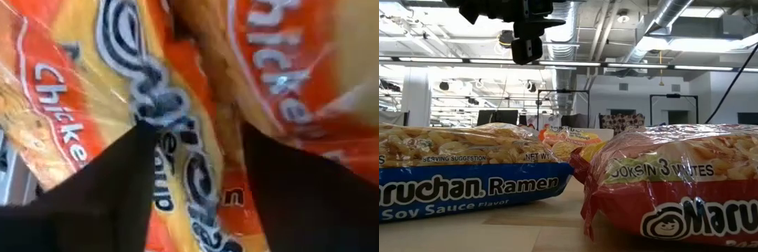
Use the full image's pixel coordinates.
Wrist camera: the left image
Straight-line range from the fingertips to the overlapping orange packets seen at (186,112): 25 mm.
